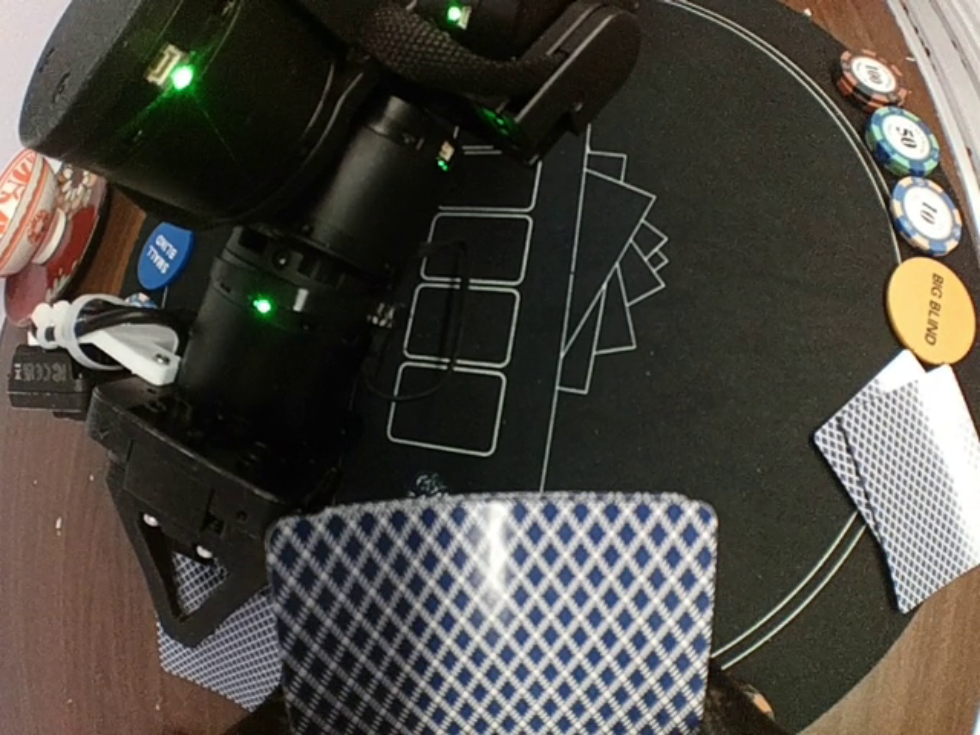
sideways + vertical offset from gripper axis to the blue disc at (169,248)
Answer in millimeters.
206 millimeters to the left / 53 millimeters up

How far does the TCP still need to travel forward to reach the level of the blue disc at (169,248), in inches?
8.1 inches

